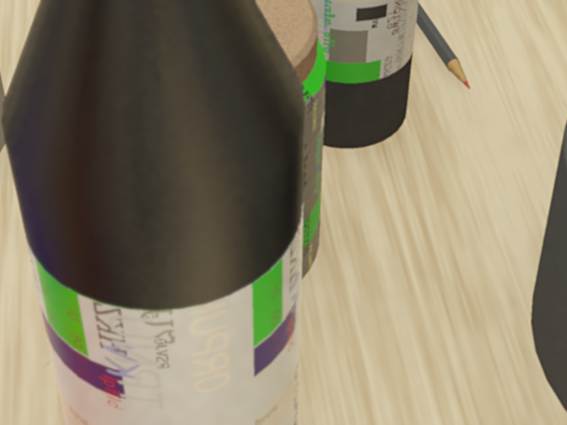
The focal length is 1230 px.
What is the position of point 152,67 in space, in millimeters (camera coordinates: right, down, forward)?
(-29, -32, 270)

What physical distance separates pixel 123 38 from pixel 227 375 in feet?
0.358

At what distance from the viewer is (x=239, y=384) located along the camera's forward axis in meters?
0.342

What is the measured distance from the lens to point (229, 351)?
1.079 ft

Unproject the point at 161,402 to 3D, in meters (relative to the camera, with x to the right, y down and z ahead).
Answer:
(-0.034, 0.052, 0.338)

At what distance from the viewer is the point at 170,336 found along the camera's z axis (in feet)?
1.040

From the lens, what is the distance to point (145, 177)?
0.280m

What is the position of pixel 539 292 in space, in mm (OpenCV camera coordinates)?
(100, 31, 479)

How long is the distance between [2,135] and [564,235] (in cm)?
26.7

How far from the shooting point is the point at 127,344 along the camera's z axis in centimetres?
32.1

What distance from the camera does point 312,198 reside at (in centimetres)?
48.1

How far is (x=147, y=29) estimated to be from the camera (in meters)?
0.267

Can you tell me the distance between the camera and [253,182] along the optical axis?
0.290 m

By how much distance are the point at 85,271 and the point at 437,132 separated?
0.999 ft

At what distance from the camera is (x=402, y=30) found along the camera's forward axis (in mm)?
533
